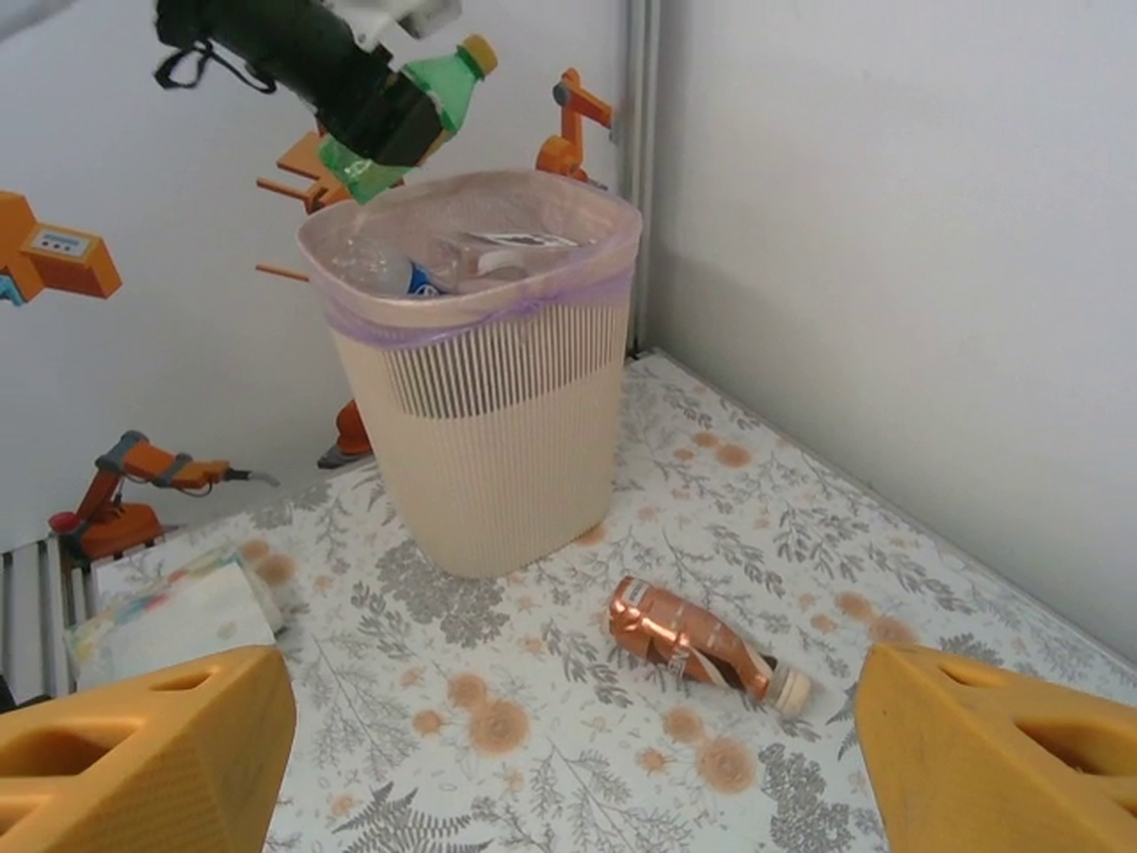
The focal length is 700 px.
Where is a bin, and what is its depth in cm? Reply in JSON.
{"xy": [487, 391], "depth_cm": 51.4}
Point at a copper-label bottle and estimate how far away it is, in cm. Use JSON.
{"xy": [652, 622], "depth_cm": 55.2}
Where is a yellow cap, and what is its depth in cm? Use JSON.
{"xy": [475, 45], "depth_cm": 55.6}
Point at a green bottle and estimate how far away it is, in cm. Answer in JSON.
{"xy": [448, 79], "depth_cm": 52.9}
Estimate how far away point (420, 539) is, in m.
0.67
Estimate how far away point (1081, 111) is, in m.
0.51
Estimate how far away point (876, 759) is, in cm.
9.0
